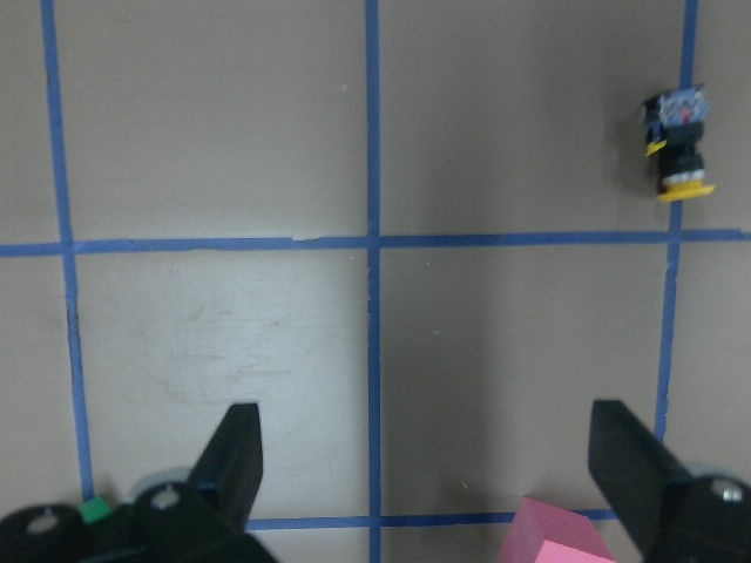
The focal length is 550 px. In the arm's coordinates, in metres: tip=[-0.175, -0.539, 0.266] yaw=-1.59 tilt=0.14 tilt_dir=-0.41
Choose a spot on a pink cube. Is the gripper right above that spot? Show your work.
Pink cube: at (546, 534)
Going straight down, the gripper lands at: (390, 300)
Offset right in the picture ≈ 0.113 m
Offset up in the picture ≈ -0.176 m
Picture right, in the arm's axes = (cos(yaw), sin(yaw)) = (cos(-1.59), sin(-1.59)) = (-0.019, -1.000)
Picture up, in the arm's axes = (-sin(yaw), cos(yaw)) = (1.000, -0.019)
Move = offset right × picture right + offset up × picture up = 0.113 × (-0.019, -1.000) + (-0.176) × (1.000, -0.019) = (-0.178, -0.110) m
New position = tip + move = (-0.175, -0.539) + (-0.178, -0.110) = (-0.353, -0.649) m
Distance to move = √((-0.178)² + (-0.110)²) = 0.209 m
Lined up (within 0.02 m)? 0.209 ≥ 0.02, so no
